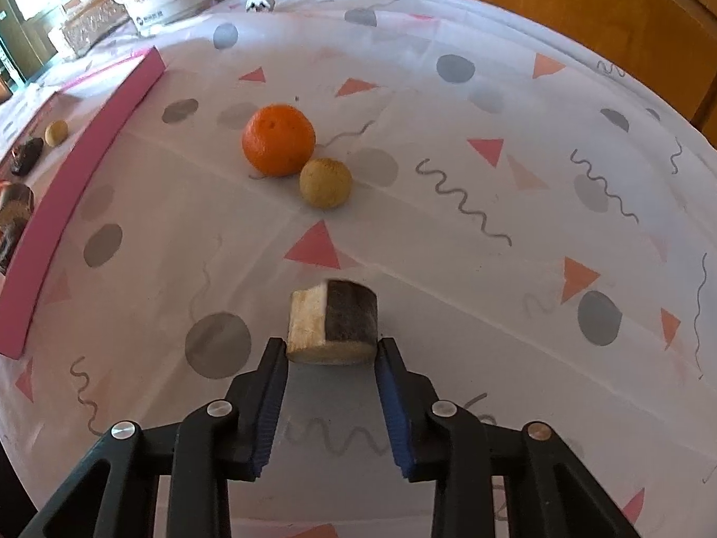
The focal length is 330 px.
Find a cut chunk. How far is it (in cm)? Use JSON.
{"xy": [333, 328], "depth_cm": 10.7}
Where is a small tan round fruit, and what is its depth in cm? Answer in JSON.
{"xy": [326, 183], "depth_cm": 14.8}
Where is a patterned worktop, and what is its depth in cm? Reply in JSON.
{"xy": [497, 113], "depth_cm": 19.1}
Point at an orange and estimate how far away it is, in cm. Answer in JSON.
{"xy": [278, 139], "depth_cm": 15.2}
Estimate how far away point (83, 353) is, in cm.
13.2
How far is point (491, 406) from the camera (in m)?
0.113
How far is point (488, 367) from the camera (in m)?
0.121
